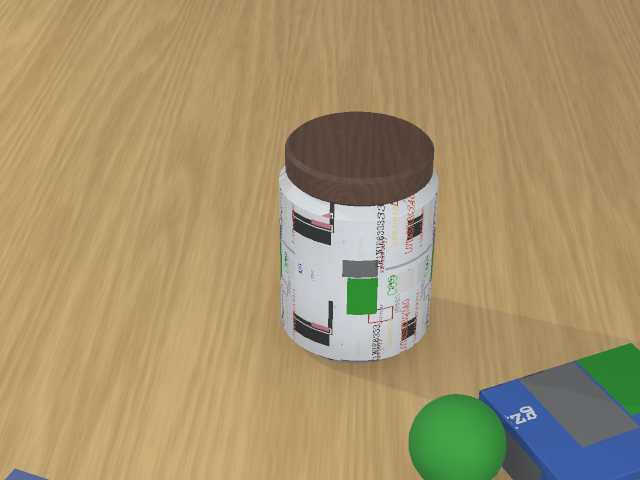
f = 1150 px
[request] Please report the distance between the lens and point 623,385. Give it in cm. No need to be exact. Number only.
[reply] 53
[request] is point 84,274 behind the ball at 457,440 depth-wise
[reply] Yes
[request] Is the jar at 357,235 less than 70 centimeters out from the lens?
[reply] Yes
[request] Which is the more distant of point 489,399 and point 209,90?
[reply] point 209,90
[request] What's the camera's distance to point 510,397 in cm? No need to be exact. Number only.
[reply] 52
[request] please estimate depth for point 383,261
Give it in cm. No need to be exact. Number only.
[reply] 54
